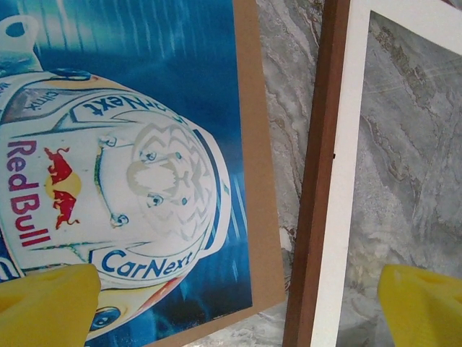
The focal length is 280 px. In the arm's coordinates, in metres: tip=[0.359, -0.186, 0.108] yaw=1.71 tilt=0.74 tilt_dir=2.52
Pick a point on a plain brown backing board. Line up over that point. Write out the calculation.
Plain brown backing board: pixel (267, 272)
Going straight down, the gripper lands at: (159, 240)
Gap right in the picture: about 0.081 m
Gap up in the picture: about -0.030 m
Picture right, in the arm's axes = (cos(yaw), sin(yaw)) = (cos(1.71), sin(1.71)) = (-0.139, 0.990)
Picture up, in the arm's axes = (-sin(yaw), cos(yaw)) = (-0.990, -0.139)
Move = gap right * picture right + gap up * picture up = 0.081 * (-0.139, 0.990) + (-0.030) * (-0.990, -0.139) = (0.018, 0.084) m
Target = tip + move = (0.359, -0.186) + (0.018, 0.084) = (0.377, -0.102) m
Length of the move = sqrt(0.018^2 + 0.084^2) = 0.086 m
Lined up already (within 0.02 m)? 0.086 >= 0.02, so no
